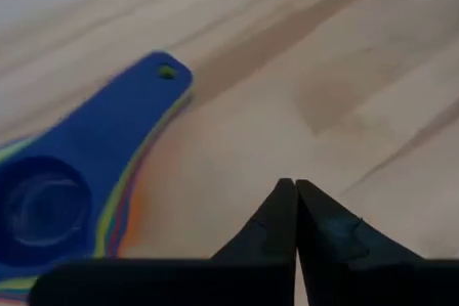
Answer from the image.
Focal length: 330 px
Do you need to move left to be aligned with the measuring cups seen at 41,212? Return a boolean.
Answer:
True
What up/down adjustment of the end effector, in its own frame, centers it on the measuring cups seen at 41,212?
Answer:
Down: 1.3 inches
